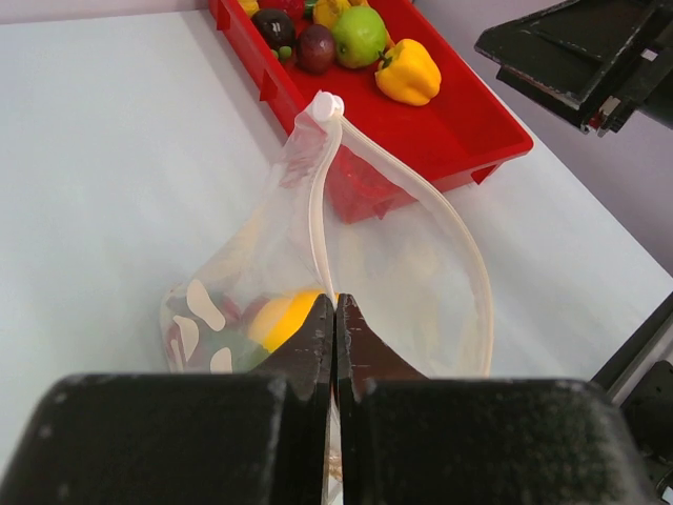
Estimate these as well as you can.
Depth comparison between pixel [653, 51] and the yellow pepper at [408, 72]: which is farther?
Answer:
the yellow pepper at [408, 72]
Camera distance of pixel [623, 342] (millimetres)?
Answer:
516 millimetres
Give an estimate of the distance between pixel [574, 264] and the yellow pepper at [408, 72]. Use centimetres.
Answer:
35.4 centimetres
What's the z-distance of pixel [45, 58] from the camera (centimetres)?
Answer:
46.9 centimetres
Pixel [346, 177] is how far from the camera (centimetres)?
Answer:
43.7 centimetres
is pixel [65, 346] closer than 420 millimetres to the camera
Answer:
yes
